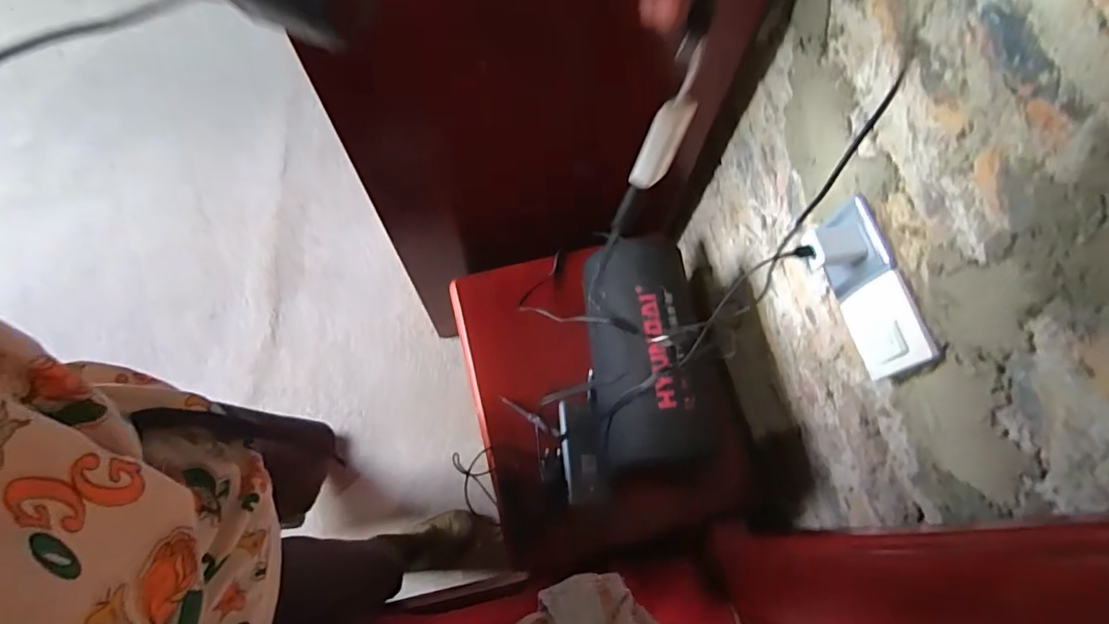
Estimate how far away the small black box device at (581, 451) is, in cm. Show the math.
Opposite edges: (572, 399), (588, 504)
Physical size ≈ 15.1 cm
Apparent size = √((588 - 572)² + (504 - 399)²) = 106 px
Focal length ≈ 530 px
Depth = focal length × physical size / apparent size = 530 × 15.1 / 106 = 75.5 cm
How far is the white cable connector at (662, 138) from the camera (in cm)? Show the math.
Opposite edges: (682, 98), (640, 189)
Physical size ≈ 5.3 cm
Apparent size = √((682 - 640)² + (189 - 98)²) = 100 px
Depth = focal length × physical size / apparent size = 530 × 5.3 / 100 = 28.1 cm
